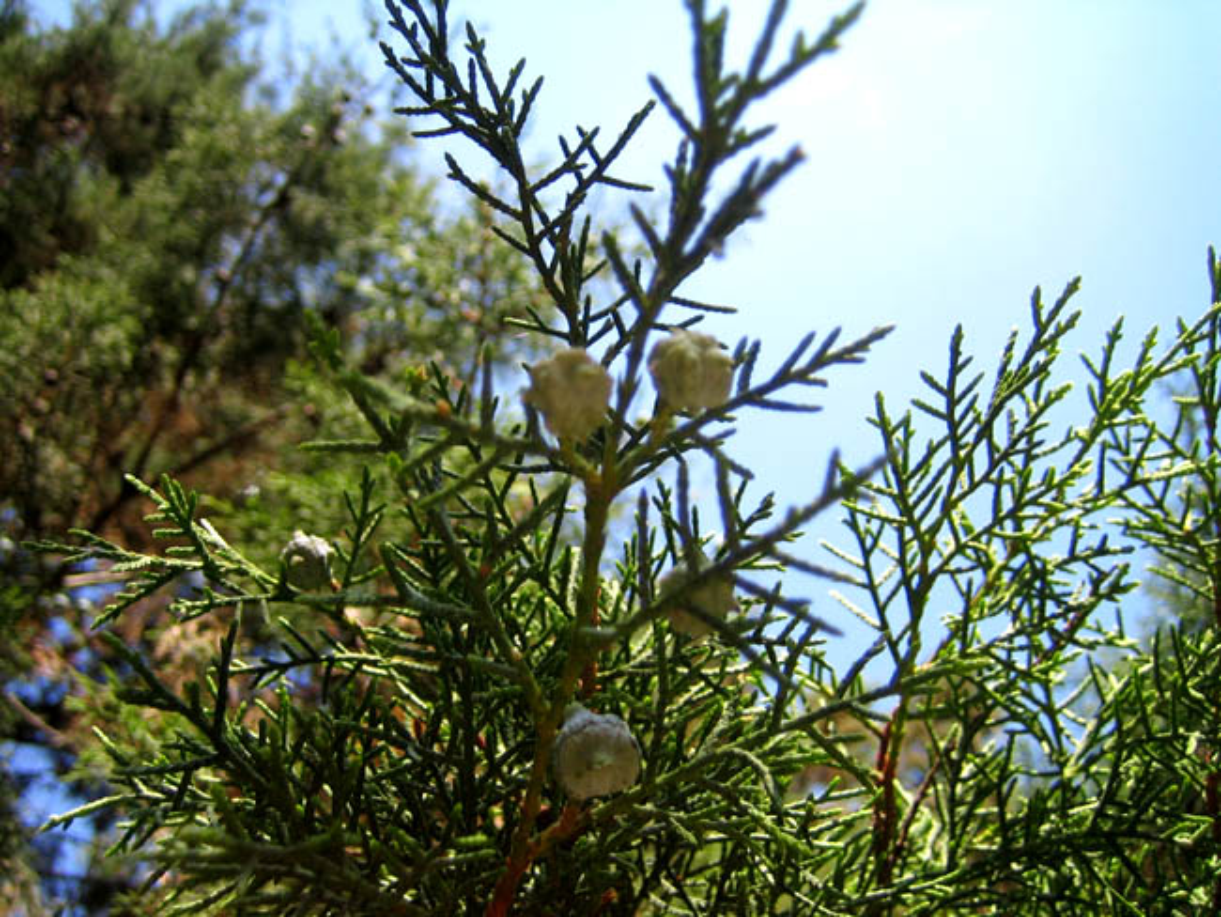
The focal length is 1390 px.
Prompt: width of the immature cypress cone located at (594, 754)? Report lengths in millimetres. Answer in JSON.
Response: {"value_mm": 14}

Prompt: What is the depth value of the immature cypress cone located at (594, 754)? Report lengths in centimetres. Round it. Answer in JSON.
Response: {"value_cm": 22}

